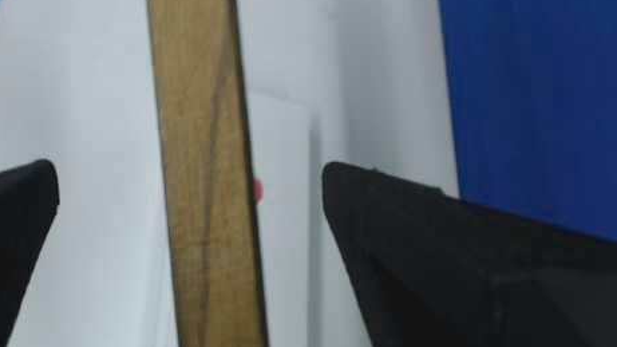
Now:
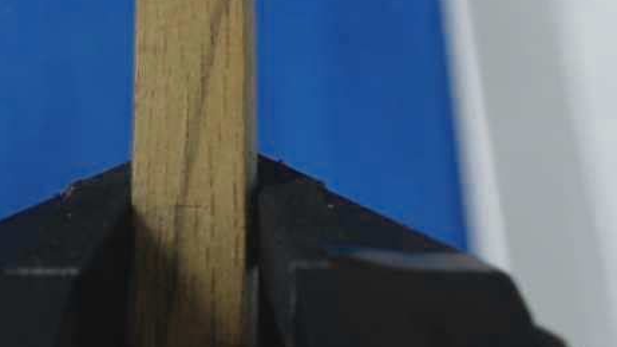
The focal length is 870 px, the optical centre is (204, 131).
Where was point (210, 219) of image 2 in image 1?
moved
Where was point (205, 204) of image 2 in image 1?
moved
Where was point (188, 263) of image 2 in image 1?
moved
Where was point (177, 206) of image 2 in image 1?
moved
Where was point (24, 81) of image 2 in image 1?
out of view
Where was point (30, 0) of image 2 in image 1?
out of view
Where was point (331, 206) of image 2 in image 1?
on the gripper
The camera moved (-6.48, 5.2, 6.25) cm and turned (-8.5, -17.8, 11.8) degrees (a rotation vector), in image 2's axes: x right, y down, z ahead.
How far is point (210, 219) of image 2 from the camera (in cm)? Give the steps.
Same point in image 1: it moved, so can't triangulate
Depth by eye: about 11.4 cm
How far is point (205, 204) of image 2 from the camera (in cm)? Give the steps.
Same point in image 1: it moved, so can't triangulate
Depth by eye: about 11.4 cm
